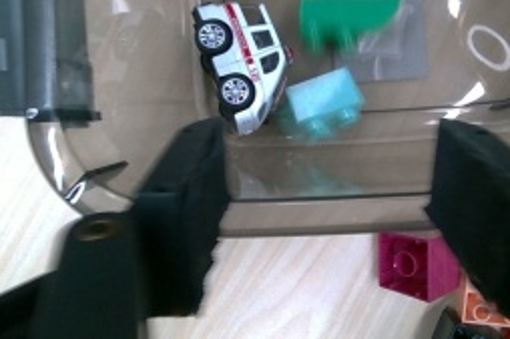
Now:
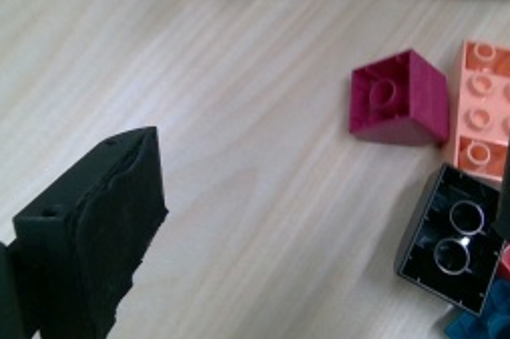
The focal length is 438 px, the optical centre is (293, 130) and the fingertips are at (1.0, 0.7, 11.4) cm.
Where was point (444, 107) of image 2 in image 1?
[456, 273]
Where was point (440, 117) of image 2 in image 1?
[453, 279]
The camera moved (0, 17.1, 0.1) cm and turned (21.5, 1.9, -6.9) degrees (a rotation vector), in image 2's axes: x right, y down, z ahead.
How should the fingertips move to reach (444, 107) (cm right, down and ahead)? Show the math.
Same point in image 1: (456, 273)
Lens distortion: small
Without the rotation = (456, 273) rotated by (-21.5, -1.9, 6.9) degrees = (443, 513)
Shift in y = 513 − 107 = 406 px
Pixels from centre = 513 − 130 = 383 px
Depth = (focal length × move down − pixels from centre × move ahead) ÷ shift = (438 × 17.1 − 383 × 0.1) ÷ 406 = (7489.8 − 38.3) ÷ 406 = 7451.5 ÷ 406 = 18.4 cm
Right of the camera = (x − centre x) × depth ÷ focal length = (444 − 293) × 18.4 ÷ 438 = 6.3 cm
Down from the camera = (y − centre y) × depth ÷ focal length = (107 − 130) × 18.4 ÷ 438 = -1.0 cm
From the fingertips = (right, down, depth) − fingertips = (6.3, -1.0, 18.4) − (1.0, 0.7, 11.4) = (5.3, -1.7, 7.0) cm
Is that point where the fingertips would close? no
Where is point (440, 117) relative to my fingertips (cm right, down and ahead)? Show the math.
Same point in image 1: (453, 279)
Lens distortion: small
Without the rotation = (453, 279) rotated by (-21.5, -1.9, 6.9) degrees = (439, 522)
Shift in y = 522 − 117 = 405 px
Pixels from centre = 522 − 130 = 392 px
Depth = (focal length × move down − pixels from centre × move ahead) ÷ shift = (438 × 17.1 − 392 × 0.1) ÷ 405 = (7489.8 − 39.2) ÷ 405 = 7450.6 ÷ 405 = 18.4 cm
Right of the camera = (x − centre x) × depth ÷ focal length = (440 − 293) × 18.4 ÷ 438 = 6.2 cm
Down from the camera = (y − centre y) × depth ÷ focal length = (117 − 130) × 18.4 ÷ 438 = -0.5 cm
From the fingertips = (right, down, depth) − fingertips = (6.2, -0.5, 18.4) − (1.0, 0.7, 11.4) = (5.2, -1.2, 7.0) cm
Is that point where the fingertips would close? no
